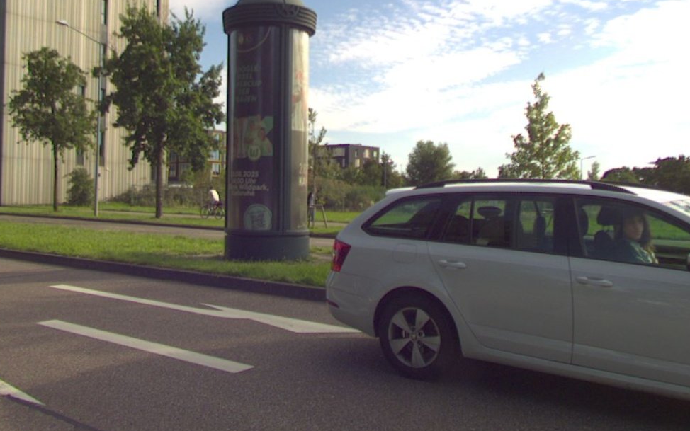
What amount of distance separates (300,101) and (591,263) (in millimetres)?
8247

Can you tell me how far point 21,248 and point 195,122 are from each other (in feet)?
74.6

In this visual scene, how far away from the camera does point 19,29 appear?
58031mm

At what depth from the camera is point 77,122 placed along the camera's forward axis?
128 feet

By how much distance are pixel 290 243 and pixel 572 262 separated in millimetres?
7691

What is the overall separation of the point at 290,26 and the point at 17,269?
21.0 ft

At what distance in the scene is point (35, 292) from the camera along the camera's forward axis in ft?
31.0

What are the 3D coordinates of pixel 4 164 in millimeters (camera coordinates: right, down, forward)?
(-28929, -4185, 57413)

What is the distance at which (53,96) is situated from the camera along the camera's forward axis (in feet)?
127

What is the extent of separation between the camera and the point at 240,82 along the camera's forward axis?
12051mm

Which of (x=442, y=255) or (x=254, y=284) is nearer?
(x=442, y=255)

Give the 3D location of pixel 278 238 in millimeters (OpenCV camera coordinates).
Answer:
(-1150, 374, 11937)

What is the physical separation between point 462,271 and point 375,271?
0.70 meters

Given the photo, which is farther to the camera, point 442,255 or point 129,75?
point 129,75

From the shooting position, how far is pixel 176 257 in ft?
41.8

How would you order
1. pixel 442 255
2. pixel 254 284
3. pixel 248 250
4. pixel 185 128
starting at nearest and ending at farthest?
pixel 442 255 < pixel 254 284 < pixel 248 250 < pixel 185 128

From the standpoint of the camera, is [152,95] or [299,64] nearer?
[299,64]

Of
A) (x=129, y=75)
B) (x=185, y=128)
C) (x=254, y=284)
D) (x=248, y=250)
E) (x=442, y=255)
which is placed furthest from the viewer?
(x=129, y=75)

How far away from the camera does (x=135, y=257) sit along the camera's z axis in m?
12.0

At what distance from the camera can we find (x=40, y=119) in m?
39.5

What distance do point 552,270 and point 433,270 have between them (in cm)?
86

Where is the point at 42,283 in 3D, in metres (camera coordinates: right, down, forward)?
(-4.57, 1.01, 10.36)

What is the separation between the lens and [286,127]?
39.1 feet
